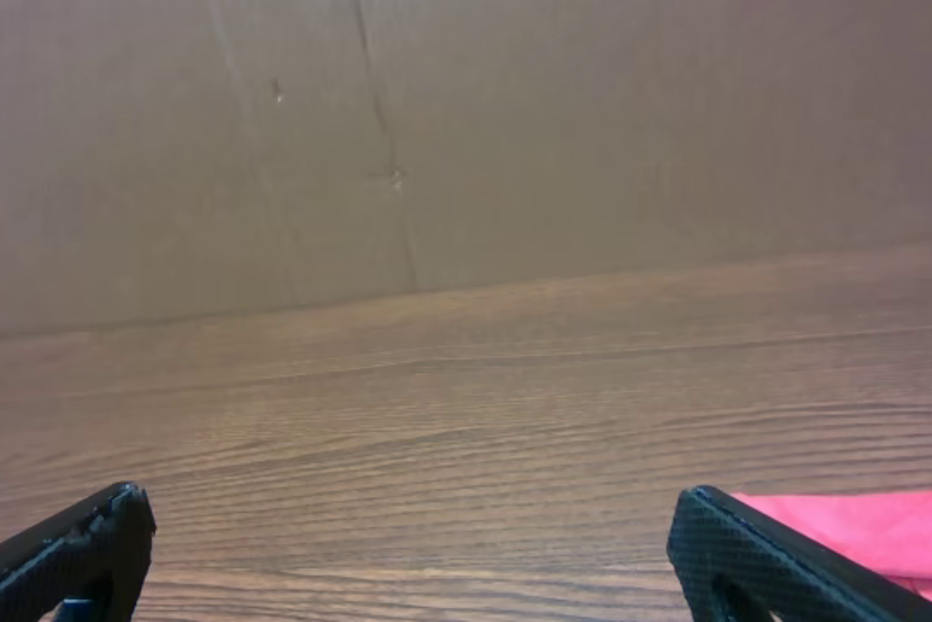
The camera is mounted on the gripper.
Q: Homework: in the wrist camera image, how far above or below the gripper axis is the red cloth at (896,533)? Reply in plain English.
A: Looks like 13.9 centimeters down.
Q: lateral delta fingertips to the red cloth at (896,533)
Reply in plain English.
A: Looks like 23.4 centimeters to the right.
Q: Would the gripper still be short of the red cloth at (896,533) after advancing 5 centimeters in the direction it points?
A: Yep.
